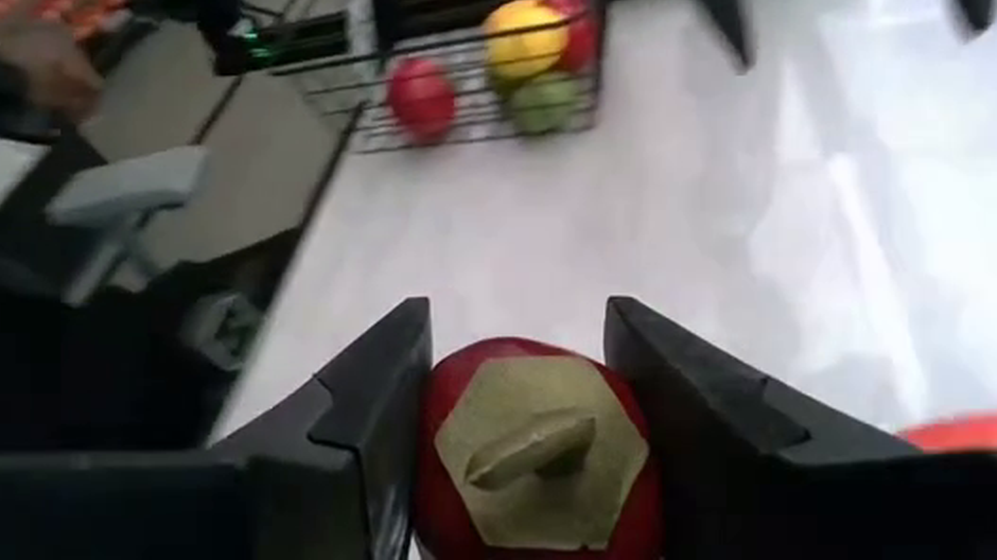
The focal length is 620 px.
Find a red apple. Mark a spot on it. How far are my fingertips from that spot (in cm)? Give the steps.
Where the fingertips would meet: pixel (521, 332), depth: about 10.9 cm
Red apple: pixel (422, 97), depth: about 53.0 cm
Ahead = object depth - fingertip depth = 53.0 - 10.9 = 42.1 cm
Right of the fingertips: about -4.4 cm
Down from the fingertips: about -13.0 cm
Straight-line distance = sqrt(ahead^2 + right^2 + down^2) = sqrt(42.1^2 + (-4.4)^2 + (-13.0)^2) = 44.3 cm
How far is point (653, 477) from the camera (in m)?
0.081
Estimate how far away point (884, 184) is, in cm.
39.5
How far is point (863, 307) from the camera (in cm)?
34.6
